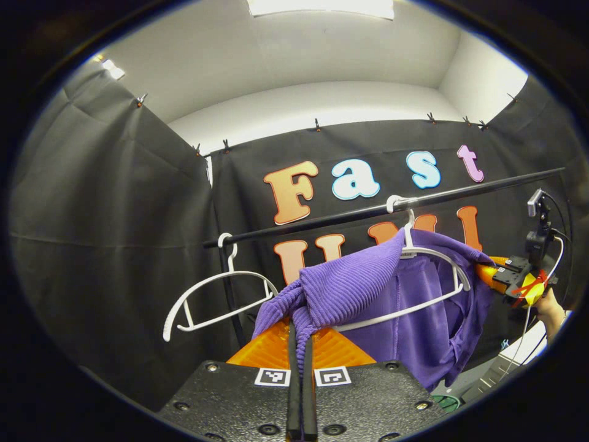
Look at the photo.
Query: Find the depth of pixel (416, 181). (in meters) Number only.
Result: 0.830
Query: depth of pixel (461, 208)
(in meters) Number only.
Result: 0.727
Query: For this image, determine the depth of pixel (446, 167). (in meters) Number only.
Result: 0.811
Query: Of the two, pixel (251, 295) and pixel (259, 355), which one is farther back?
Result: pixel (251, 295)
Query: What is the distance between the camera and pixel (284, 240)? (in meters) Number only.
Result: 0.862
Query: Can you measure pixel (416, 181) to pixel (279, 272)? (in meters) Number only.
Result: 0.838
